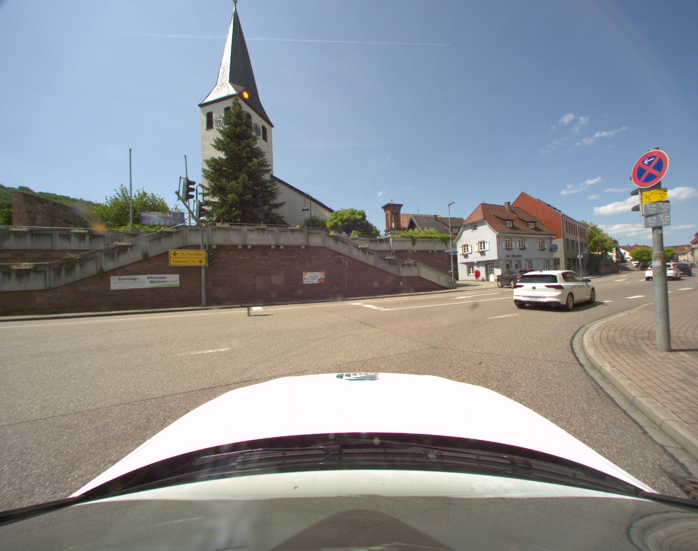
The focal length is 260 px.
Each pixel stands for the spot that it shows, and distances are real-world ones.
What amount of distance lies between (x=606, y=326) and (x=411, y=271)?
17.3m

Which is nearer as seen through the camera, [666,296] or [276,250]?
[666,296]

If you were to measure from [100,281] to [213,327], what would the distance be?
42.3 feet

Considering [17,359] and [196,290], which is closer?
[17,359]

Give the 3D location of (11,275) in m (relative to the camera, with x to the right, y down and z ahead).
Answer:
(-18.26, 0.08, 13.95)

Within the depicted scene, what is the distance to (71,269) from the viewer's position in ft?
48.6

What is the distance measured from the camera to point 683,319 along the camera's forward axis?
6.83 metres

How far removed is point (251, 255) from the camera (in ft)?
61.3

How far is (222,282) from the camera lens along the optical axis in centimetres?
1768

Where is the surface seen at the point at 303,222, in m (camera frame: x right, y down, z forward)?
(-6.56, -6.73, 34.35)

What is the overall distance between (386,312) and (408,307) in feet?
4.88

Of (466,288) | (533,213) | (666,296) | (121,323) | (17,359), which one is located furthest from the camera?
(533,213)

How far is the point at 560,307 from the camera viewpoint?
9.14 m

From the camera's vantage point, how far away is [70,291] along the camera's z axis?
1497 centimetres

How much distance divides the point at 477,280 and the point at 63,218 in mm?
43234

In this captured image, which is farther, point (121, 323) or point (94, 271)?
point (94, 271)

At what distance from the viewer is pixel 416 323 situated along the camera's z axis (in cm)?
781

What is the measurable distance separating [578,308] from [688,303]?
11.1 ft

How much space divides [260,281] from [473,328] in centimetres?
1554

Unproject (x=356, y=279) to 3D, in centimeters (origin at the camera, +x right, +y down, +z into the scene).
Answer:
(21, 43, 2166)

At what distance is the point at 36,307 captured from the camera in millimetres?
14357

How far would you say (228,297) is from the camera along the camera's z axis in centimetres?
1794

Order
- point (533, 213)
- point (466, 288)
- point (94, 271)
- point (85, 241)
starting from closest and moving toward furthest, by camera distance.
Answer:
1. point (94, 271)
2. point (85, 241)
3. point (466, 288)
4. point (533, 213)
